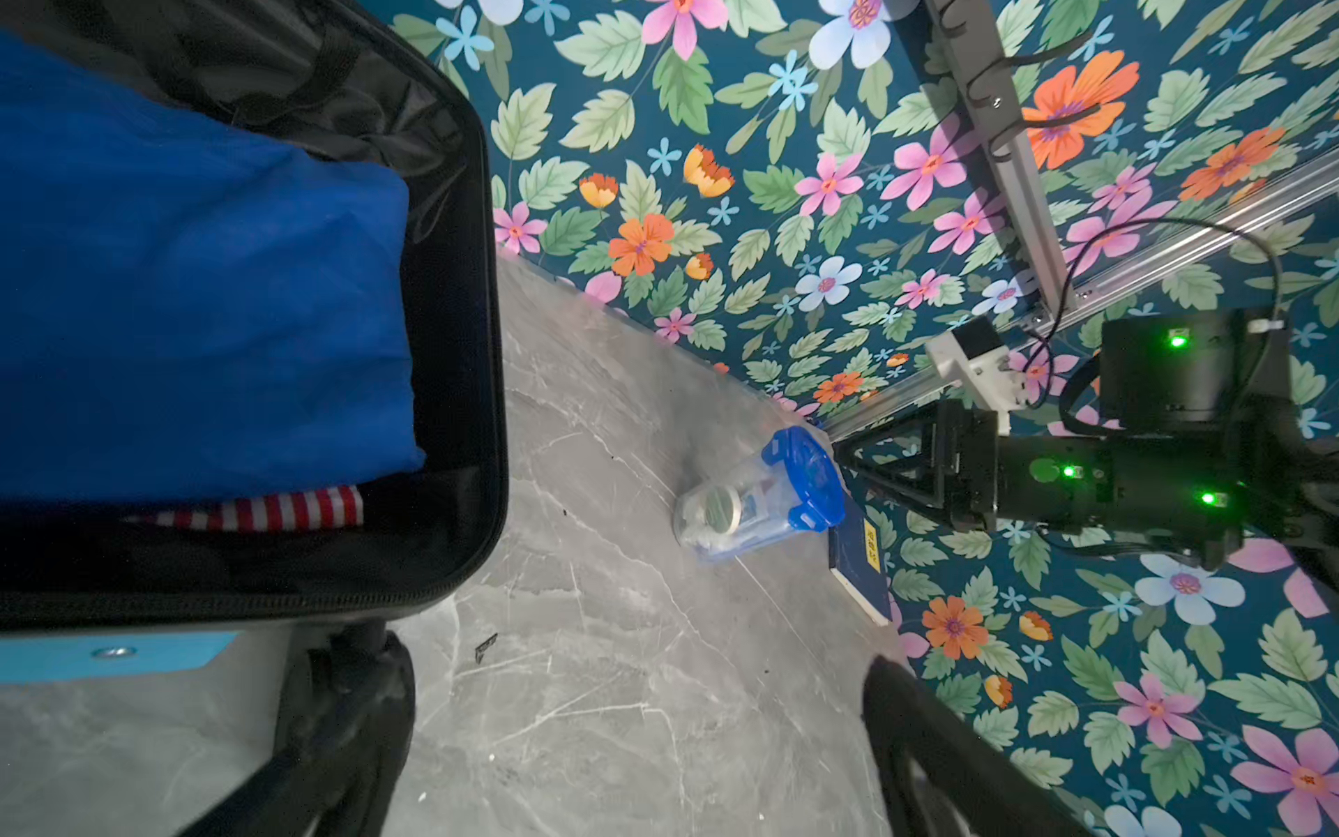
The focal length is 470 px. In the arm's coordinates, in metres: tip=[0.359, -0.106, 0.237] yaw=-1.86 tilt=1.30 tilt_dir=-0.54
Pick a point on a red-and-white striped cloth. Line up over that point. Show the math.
Red-and-white striped cloth: pixel (332, 507)
Going straight down, the gripper lands at: (316, 799)
Offset right in the image ≈ -0.051 m (as if seen from straight overhead; perspective puts the point's pixel right of the landing spot)
Offset up in the image ≈ 0.092 m
Image right, in the arm's axes = (cos(yaw), sin(yaw)) = (cos(-1.86), sin(-1.86)) = (-0.285, -0.958)
Image up, in the arm's axes = (-sin(yaw), cos(yaw)) = (0.958, -0.285)
Move = offset right × image right + offset up × image up = -0.051 × (-0.285, -0.958) + 0.092 × (0.958, -0.285) = (0.103, 0.023) m
New position = tip + move = (0.359, -0.106) + (0.103, 0.023) = (0.462, -0.083) m
Length of the move = √(0.103² + 0.023²) = 0.106 m
Already lined up (within 0.02 m)? 0.106 ≥ 0.02, so no
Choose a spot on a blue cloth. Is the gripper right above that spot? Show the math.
Blue cloth: pixel (206, 344)
Going straight down, the gripper lands at: (316, 799)
Offset right in the image ≈ -0.123 m
Offset up in the image ≈ 0.139 m
Image right, in the arm's axes = (cos(yaw), sin(yaw)) = (cos(-1.86), sin(-1.86)) = (-0.285, -0.958)
Image up, in the arm's axes = (-sin(yaw), cos(yaw)) = (0.958, -0.285)
Move = offset right × image right + offset up × image up = -0.123 × (-0.285, -0.958) + 0.139 × (0.958, -0.285) = (0.168, 0.078) m
New position = tip + move = (0.359, -0.106) + (0.168, 0.078) = (0.527, -0.028) m
Length of the move = √(0.168² + 0.078²) = 0.185 m
Lined up (within 0.02 m)? 0.185 ≥ 0.02, so no
